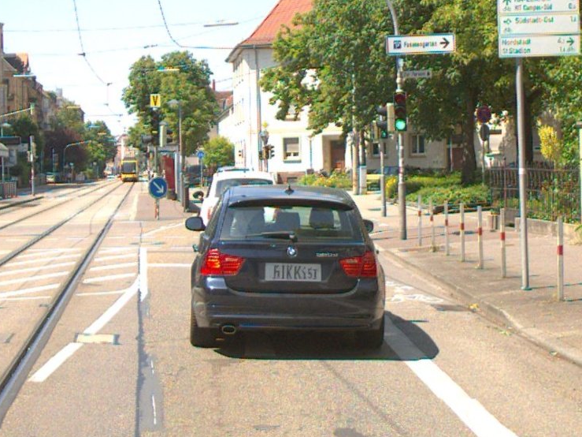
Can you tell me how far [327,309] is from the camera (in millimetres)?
10556

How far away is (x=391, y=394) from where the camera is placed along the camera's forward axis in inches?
363

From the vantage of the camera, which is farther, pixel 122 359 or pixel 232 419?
pixel 122 359

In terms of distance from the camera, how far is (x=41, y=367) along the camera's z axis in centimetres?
1027

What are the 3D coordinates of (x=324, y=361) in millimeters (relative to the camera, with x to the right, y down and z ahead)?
(279, 1151, 10844)

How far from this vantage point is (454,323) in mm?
13703

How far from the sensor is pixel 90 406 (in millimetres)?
8532

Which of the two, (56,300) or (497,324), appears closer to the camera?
(497,324)

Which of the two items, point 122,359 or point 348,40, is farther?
point 348,40

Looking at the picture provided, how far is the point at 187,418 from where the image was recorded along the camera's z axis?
321 inches

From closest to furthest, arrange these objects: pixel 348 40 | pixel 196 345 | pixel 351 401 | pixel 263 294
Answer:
pixel 351 401 < pixel 263 294 < pixel 196 345 < pixel 348 40

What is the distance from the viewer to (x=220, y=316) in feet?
34.6

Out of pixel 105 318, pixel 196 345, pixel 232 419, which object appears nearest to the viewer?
pixel 232 419

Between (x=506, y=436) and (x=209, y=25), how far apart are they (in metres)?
55.2

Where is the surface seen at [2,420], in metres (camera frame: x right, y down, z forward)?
(-1.80, 1.19, 7.95)

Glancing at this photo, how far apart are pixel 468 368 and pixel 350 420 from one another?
2.74m

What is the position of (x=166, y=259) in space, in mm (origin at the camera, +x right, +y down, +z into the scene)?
(-2155, 682, 22043)

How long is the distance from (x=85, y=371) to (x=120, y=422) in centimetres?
200

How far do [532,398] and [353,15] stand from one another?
40.7 m

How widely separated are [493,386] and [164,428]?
3.04 meters

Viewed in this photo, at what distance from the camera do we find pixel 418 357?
11224 mm

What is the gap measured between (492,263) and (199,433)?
40.2 ft

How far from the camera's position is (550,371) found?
10479 mm
